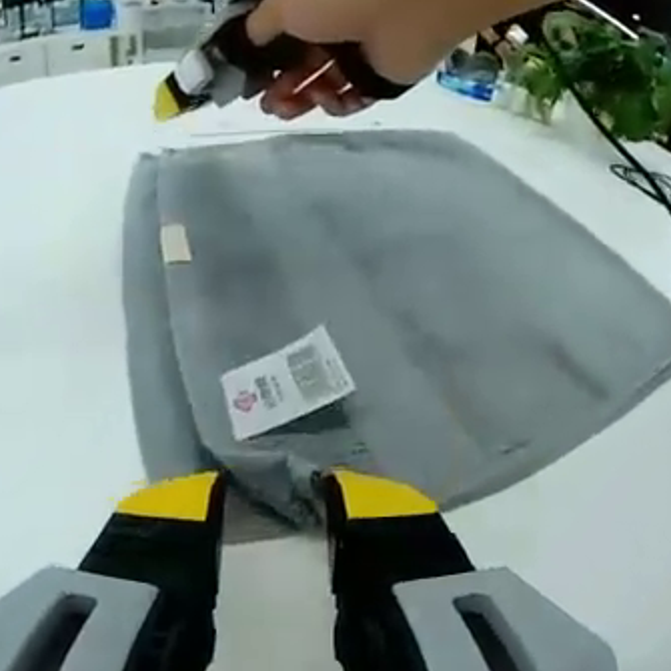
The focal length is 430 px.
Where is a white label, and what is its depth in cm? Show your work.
Pixel: (287, 381)
Opposite edges: (230, 413), (339, 359)
Apparent size = √((339 − 230)² + (413 − 359)²) = 122 px
Real size ≈ 4.9 cm
Depth = focal length × real size / apparent size = 430 × 4.9 / 122 = 17.3 cm
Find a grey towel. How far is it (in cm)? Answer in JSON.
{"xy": [429, 297], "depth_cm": 23.5}
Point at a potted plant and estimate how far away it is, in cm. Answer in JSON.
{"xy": [607, 77], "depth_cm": 55.2}
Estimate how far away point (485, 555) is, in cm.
11.8
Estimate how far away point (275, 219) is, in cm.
29.1
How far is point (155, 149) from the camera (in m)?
0.392
